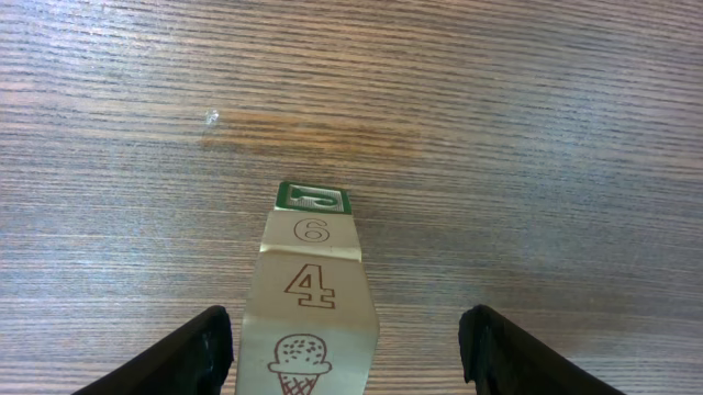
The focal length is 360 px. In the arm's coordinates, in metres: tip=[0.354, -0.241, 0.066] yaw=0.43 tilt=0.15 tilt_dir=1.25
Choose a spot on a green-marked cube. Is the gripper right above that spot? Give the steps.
Green-marked cube: pixel (313, 198)
Going straight down, the gripper lands at: (349, 324)
Error right in the picture ~ -0.009 m
Error up in the picture ~ 0.014 m
Picture right, in the arm's axes = (cos(yaw), sin(yaw)) = (cos(0.43), sin(0.43)) = (0.909, 0.417)
Picture up, in the arm's axes = (-sin(yaw), cos(yaw)) = (-0.417, 0.909)
Move = error right * picture right + error up * picture up = -0.009 * (0.909, 0.417) + 0.014 * (-0.417, 0.909) = (-0.014, 0.009) m
Goal = tip + move = (0.354, -0.241) + (-0.014, 0.009) = (0.340, -0.232) m
Distance to move = sqrt((-0.014)**2 + 0.009**2) = 0.017 m
Lined up (within 0.02 m)? 0.017 < 0.02, so yes
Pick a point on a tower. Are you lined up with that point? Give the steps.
Tower: pixel (313, 286)
Going straight down, the gripper lands at: (349, 324)
Error right in the picture ~ -0.009 m
Error up in the picture ~ 0.013 m
Picture right, in the arm's axes = (cos(yaw), sin(yaw)) = (cos(0.43), sin(0.43)) = (0.909, 0.417)
Picture up, in the arm's axes = (-sin(yaw), cos(yaw)) = (-0.417, 0.909)
Move = error right * picture right + error up * picture up = -0.009 * (0.909, 0.417) + 0.013 * (-0.417, 0.909) = (-0.014, 0.008) m
Goal = tip + move = (0.354, -0.241) + (-0.014, 0.008) = (0.340, -0.233) m
Distance to move = sqrt((-0.014)**2 + 0.008**2) = 0.016 m
Lined up (within 0.02 m)? 0.016 < 0.02, so yes
